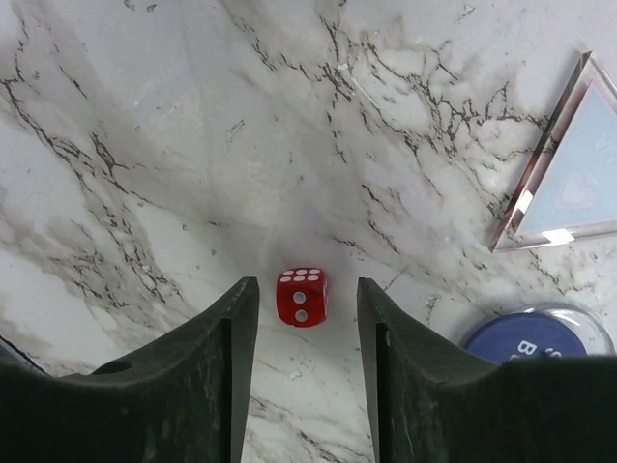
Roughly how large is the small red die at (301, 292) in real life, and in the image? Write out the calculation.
True size ~ 2.2 cm
Edges: (301, 268), (301, 326)
Size in the image = 326 - 268 = 58 px
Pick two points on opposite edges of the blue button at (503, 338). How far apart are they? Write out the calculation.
True size ~ 3.9 cm
Edges: (465, 343), (572, 332)
Size in the image = sqrt((572 - 465)**2 + (343 - 332)**2) = 108 px
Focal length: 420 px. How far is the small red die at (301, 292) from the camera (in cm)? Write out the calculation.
Depth = focal length * true size / size in the image = 420 * 2.2 / 58 = 15.9 cm
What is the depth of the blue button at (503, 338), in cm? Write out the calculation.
Depth = focal length * true size / size in the image = 420 * 3.9 / 108 = 15.2 cm
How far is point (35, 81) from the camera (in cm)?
15.4
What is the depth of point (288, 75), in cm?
14.6
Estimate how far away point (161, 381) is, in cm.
6.1
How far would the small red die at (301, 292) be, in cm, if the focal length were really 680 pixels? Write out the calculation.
Depth = focal length * true size / size in the image = 680 * 2.2 / 58 = 25.8 cm
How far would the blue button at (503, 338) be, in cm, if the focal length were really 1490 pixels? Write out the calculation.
Depth = focal length * true size / size in the image = 1490 * 3.9 / 108 = 53.8 cm
